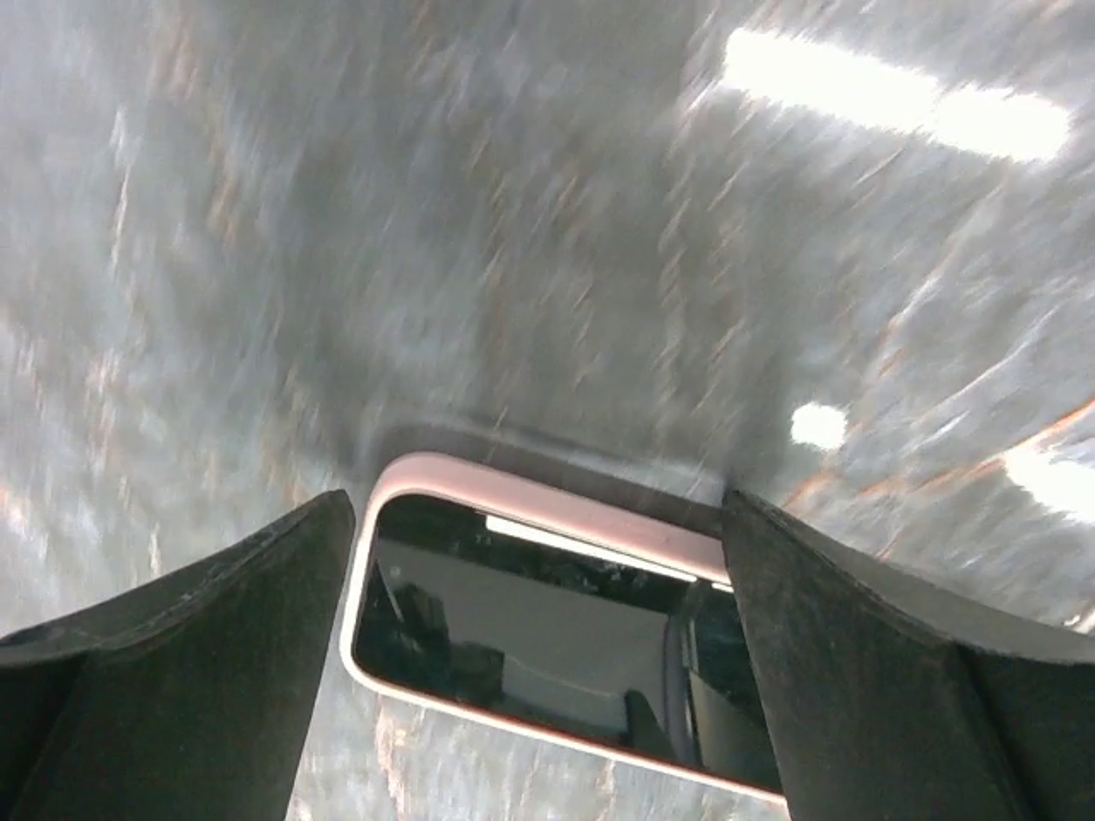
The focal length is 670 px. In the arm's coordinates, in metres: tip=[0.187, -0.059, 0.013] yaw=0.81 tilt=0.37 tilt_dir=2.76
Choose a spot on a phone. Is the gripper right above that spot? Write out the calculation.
Phone: at (519, 606)
Going straight down, the gripper lands at: (536, 505)
Error right in the image ≈ -0.004 m
Error up in the image ≈ -0.027 m
Image right, in the arm's axes = (cos(yaw), sin(yaw)) = (cos(0.81), sin(0.81)) = (0.689, 0.724)
Image up, in the arm's axes = (-sin(yaw), cos(yaw)) = (-0.724, 0.689)
Move = error right × image right + error up × image up = -0.004 × (0.689, 0.724) + (-0.027) × (-0.724, 0.689) = (0.017, -0.021) m
Target = tip + move = (0.187, -0.059) + (0.017, -0.021) = (0.204, -0.080) m
Length of the move = √(0.017² + (-0.021)²) = 0.027 m
Lined up (within 0.02 m)? 0.027 ≥ 0.02, so no
